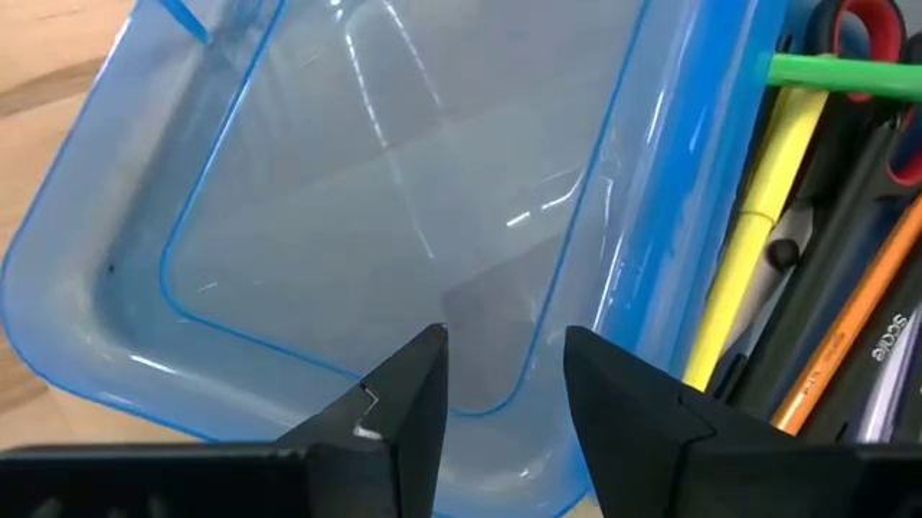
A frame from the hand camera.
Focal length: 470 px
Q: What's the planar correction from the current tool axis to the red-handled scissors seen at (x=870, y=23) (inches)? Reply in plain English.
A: It's 5.8 inches to the right and 3.2 inches up in the gripper's frame.
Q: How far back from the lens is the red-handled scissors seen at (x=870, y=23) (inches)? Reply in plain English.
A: Estimated at 7.0 inches.
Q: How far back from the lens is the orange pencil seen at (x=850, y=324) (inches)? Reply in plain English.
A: Estimated at 6.6 inches.
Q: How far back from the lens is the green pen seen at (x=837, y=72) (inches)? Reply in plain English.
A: Estimated at 6.1 inches.
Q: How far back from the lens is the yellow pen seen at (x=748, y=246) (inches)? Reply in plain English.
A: Estimated at 6.2 inches.
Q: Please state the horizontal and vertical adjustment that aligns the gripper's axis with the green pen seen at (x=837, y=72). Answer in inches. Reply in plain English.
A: The in-plane displacement from the gripper axis to the green pen seen at (x=837, y=72) amounts to 4.6 inches to the right and 2.5 inches up.
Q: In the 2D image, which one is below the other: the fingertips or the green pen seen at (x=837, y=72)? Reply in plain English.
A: The fingertips appear below the green pen seen at (x=837, y=72) in the 2D image.
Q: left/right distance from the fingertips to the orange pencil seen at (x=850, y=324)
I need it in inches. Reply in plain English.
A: Just about 5.1 inches to the right.
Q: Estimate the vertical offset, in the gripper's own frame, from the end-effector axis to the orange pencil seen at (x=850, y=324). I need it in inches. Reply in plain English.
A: In the end effector's frame, the vertical correction needed to align with the orange pencil seen at (x=850, y=324) is 0.9 inches down.
